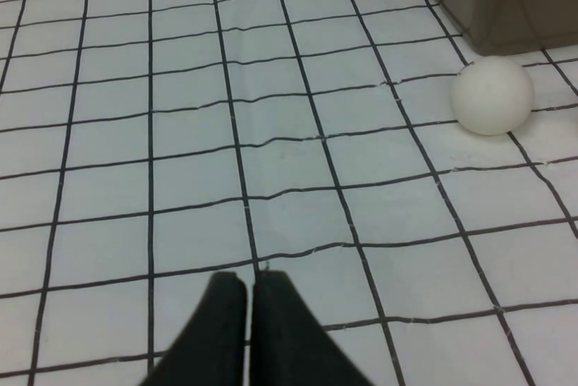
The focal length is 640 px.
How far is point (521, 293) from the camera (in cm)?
26.3
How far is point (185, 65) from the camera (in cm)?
40.0
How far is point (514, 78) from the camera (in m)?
0.31
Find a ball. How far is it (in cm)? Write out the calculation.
Position in the image: (493, 94)
Endpoints: (492, 56), (492, 135)
Apparent size = 135 - 56 = 79 px
Real size ≈ 3.9 cm
Depth = focal length · real size / apparent size = 640 · 3.9 / 79 = 31.6 cm
